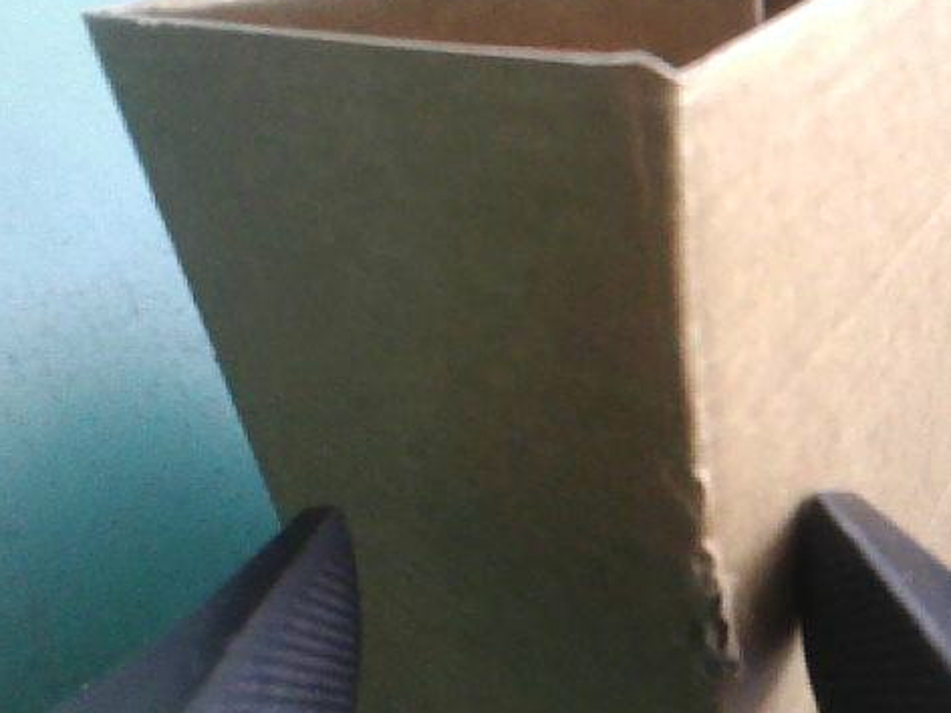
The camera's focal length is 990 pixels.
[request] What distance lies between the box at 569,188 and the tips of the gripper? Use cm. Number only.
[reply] 5.4
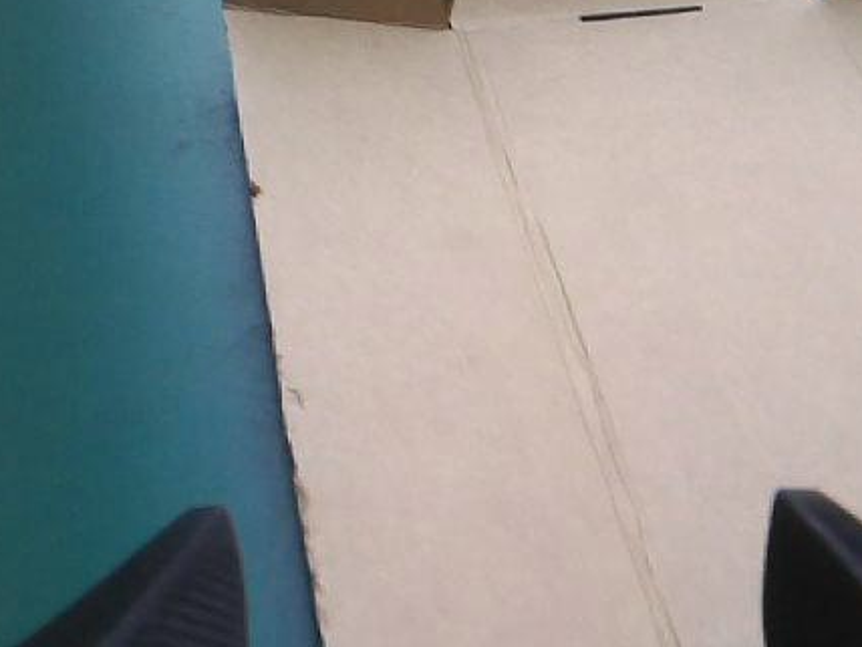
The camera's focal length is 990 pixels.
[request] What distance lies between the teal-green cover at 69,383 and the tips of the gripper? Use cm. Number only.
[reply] 24.3
